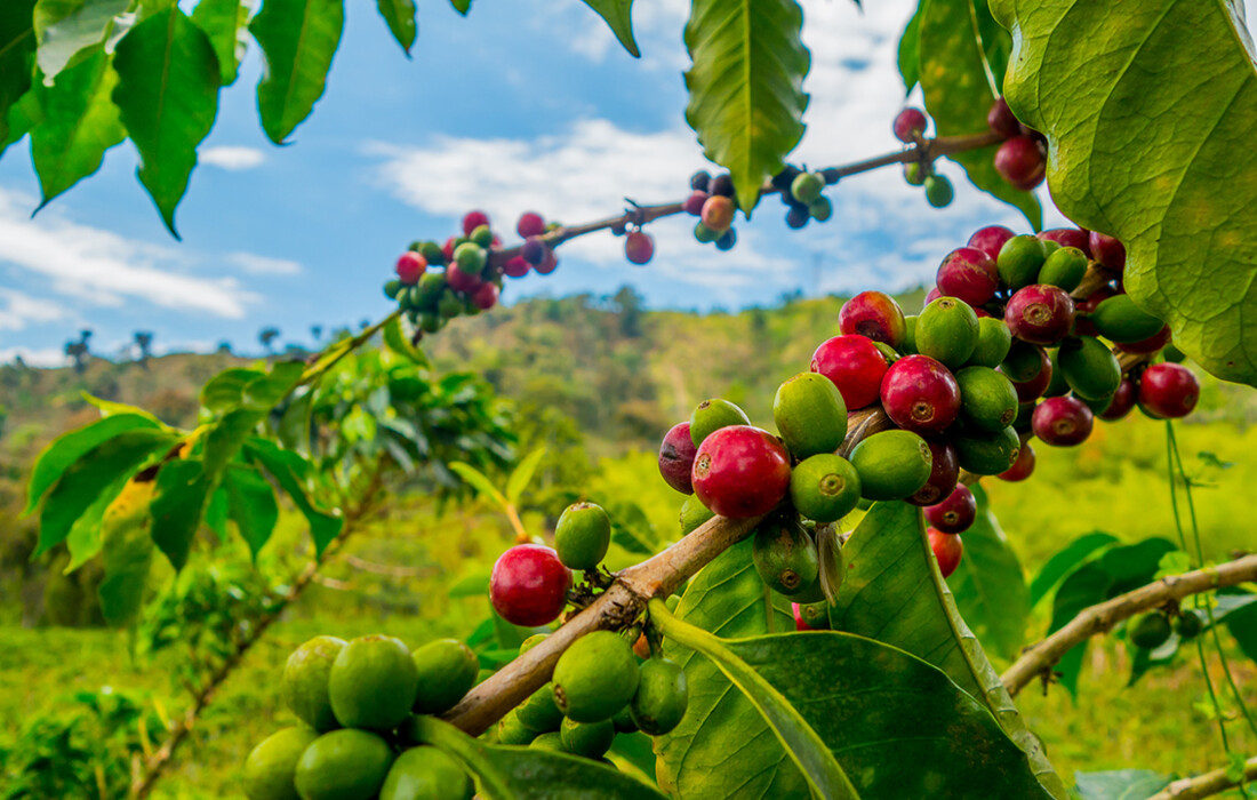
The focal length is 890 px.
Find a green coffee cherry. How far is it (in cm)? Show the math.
Pixel: (312, 682)
Edge pixels: (311, 726), (314, 637)
Span in pixels = sqrt((314 - 311)**2 + (726 - 637)**2) = 89 px
Actual span ~ 1.3 cm
Distance = focal length * actual span / span in pixels = 890 * 1.3 / 89 = 13.0 cm
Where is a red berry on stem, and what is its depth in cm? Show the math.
Pixel: (741, 472)
Edge pixels: (691, 478), (789, 465)
Span in pixels = sqrt((789 - 691)**2 + (478 - 465)**2) = 99 px
Actual span ~ 1.6 cm
Distance = focal length * actual span / span in pixels = 890 * 1.6 / 99 = 14.4 cm
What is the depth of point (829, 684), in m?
0.15
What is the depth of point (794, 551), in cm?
15.1
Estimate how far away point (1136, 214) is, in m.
0.15
